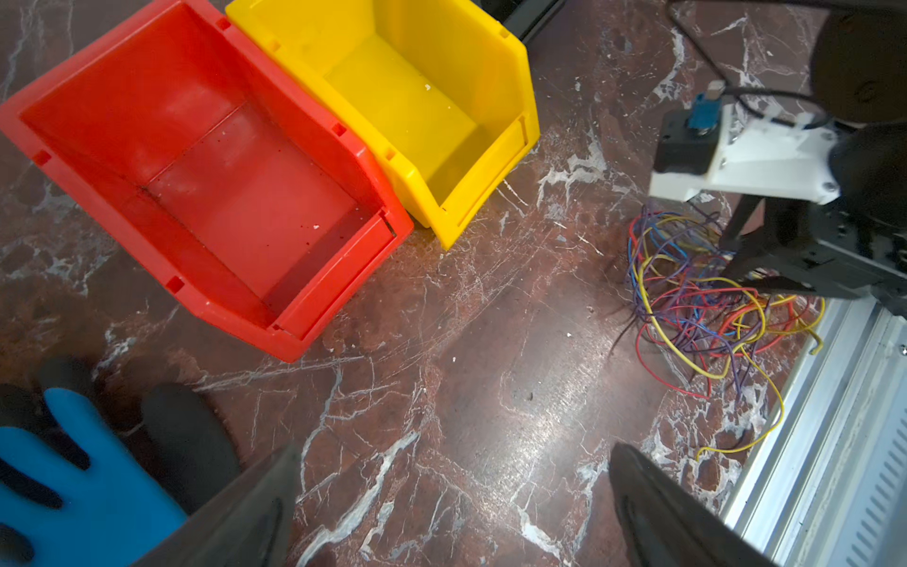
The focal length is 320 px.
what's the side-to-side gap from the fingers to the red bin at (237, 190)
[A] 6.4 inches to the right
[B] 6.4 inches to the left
[B]
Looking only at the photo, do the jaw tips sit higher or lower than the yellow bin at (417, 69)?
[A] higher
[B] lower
[B]
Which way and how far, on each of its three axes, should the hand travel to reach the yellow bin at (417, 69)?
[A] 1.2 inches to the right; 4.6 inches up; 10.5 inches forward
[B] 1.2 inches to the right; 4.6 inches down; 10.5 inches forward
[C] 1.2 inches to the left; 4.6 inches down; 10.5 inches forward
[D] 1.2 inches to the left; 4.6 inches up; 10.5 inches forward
[D]
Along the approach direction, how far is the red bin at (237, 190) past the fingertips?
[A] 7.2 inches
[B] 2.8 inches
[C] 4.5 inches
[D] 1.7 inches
[A]
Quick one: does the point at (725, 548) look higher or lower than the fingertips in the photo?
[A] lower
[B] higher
[A]
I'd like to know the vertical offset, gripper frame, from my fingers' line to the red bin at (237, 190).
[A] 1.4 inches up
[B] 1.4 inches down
[A]
